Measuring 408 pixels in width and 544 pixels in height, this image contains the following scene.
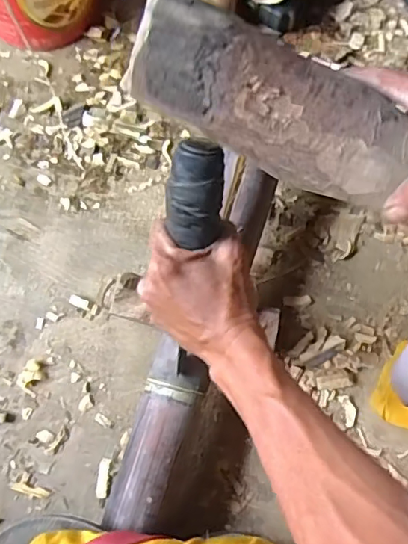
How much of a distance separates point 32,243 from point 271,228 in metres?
0.253

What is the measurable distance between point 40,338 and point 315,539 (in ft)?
1.201

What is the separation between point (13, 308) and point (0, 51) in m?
0.320

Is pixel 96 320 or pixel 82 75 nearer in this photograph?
pixel 96 320

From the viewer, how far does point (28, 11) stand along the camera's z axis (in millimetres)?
617

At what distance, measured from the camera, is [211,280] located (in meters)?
0.367

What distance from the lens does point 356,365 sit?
1.718 ft

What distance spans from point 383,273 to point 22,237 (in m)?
0.380

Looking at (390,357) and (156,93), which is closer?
(156,93)

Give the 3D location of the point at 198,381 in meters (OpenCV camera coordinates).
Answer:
(-0.004, 0.093, 0.463)

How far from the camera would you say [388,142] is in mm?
301

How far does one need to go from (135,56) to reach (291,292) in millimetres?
321

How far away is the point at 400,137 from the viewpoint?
0.303 meters

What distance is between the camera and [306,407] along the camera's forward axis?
0.317 metres

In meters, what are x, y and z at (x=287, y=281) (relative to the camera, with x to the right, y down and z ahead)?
(0.087, 0.010, 0.561)

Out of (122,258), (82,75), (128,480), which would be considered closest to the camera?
(128,480)

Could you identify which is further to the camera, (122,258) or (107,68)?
(107,68)

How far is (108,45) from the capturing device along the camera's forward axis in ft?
2.190

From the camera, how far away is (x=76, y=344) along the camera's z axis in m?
0.550

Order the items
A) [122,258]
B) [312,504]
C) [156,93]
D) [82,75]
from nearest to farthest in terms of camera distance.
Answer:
1. [312,504]
2. [156,93]
3. [122,258]
4. [82,75]

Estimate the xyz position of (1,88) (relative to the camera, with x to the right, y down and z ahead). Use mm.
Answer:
(-234, -213, 654)

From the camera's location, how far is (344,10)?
0.654m

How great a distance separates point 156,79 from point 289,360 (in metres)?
0.318
